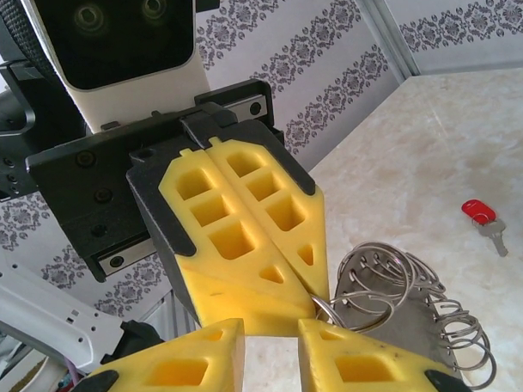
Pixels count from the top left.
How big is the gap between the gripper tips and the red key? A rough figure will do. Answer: 40 centimeters
